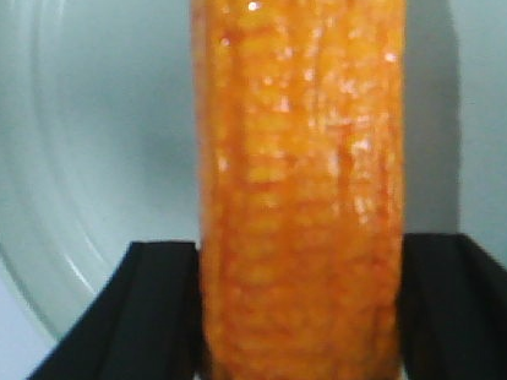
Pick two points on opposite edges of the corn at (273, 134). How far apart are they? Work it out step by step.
Actual span ≈ 3.7 cm
Edge pixels: (199, 134), (402, 134)
Span in the image = 402 - 199 = 203 px
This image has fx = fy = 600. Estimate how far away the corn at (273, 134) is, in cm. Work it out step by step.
Distance = focal length · actual span / span in the image = 600 · 3.7 / 203 = 10.9 cm
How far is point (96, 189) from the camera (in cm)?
18.2
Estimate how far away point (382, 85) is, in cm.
10.5
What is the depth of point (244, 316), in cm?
10.5
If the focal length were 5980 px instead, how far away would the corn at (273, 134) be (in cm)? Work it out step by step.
Distance = focal length · actual span / span in the image = 5980 · 3.7 / 203 = 109.0 cm
